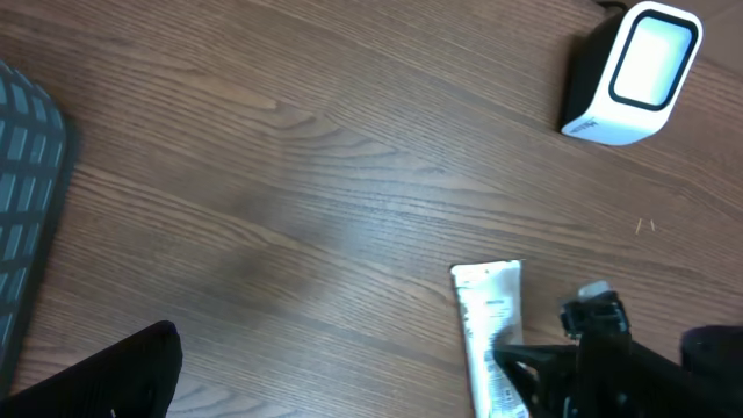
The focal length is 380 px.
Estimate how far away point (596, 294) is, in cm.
29.1
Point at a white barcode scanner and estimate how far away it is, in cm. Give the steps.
Position in the image: (633, 59)
Edges: (578, 52), (677, 95)
Size in the image = √((677 - 578)² + (95 - 52)²) = 108 px
True size ≈ 10.5 cm
Distance = focal length · true size / size in the image = 380 · 10.5 / 108 = 36.9 cm
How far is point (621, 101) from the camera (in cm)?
36.9
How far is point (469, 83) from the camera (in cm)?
41.2
